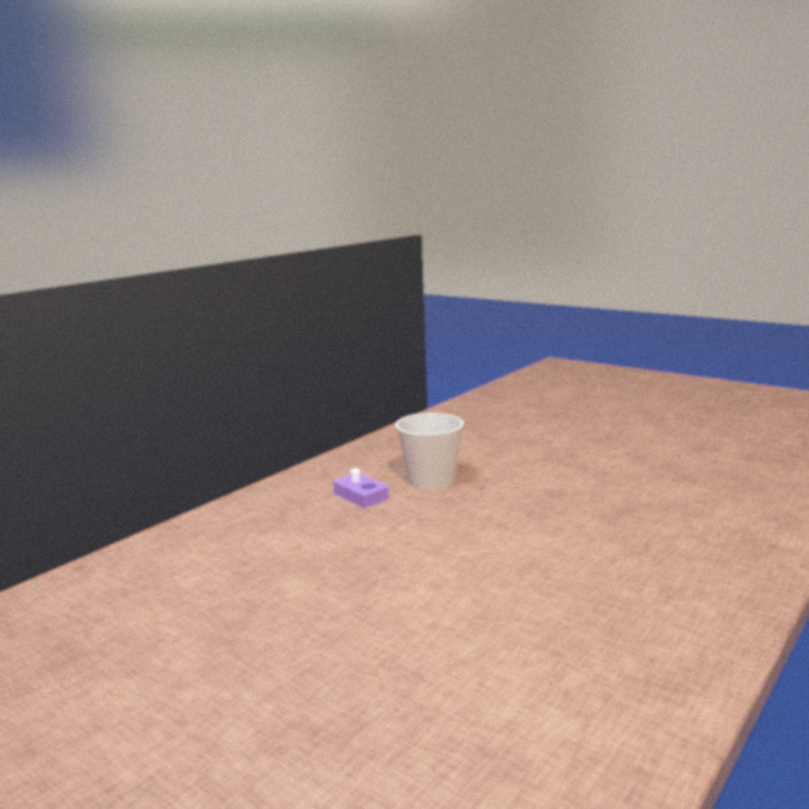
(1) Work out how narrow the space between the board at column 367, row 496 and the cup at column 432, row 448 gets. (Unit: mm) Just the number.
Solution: 45
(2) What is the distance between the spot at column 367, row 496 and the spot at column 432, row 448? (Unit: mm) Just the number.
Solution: 104
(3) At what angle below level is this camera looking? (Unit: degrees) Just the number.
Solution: 17
